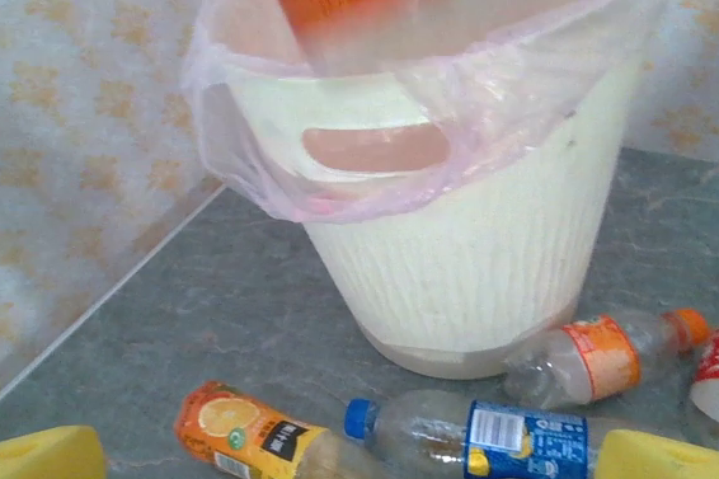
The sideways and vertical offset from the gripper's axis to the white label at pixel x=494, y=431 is 9.8 centimeters right and 17.5 centimeters down.
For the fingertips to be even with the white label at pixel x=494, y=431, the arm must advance 18.3 centimeters.
